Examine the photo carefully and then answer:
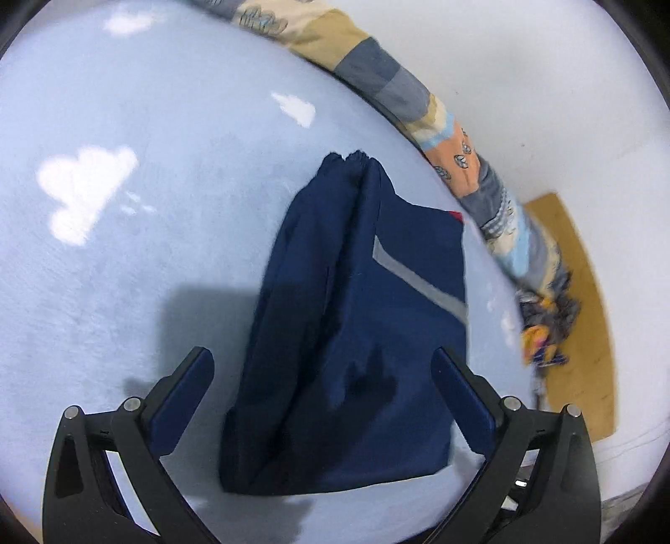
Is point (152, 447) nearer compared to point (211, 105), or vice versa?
point (152, 447)

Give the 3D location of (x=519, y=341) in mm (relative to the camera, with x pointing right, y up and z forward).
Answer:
(642, -218, 642)

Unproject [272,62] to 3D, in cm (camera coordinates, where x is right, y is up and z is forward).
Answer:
(-8.8, 37.6, 34.1)

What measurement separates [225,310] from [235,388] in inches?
2.08

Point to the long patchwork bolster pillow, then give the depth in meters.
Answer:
(389, 88), 0.443 meters

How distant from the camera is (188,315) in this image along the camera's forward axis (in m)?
0.147

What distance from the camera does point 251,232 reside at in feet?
0.651

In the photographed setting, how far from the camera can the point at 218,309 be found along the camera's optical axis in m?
0.161

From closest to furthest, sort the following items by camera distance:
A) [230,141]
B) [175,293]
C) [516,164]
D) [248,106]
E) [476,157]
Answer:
[175,293], [230,141], [248,106], [476,157], [516,164]

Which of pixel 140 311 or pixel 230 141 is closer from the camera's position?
pixel 140 311

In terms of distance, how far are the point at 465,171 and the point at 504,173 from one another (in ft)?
2.636

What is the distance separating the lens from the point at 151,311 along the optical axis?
0.435 feet

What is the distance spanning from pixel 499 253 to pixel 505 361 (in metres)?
0.372

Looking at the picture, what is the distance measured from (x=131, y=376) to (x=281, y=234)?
150mm

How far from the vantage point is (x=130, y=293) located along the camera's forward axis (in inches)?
5.02

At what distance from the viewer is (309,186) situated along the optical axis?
22.8 centimetres

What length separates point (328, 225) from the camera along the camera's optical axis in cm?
20.9

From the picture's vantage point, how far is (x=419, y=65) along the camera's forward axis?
72.5 centimetres
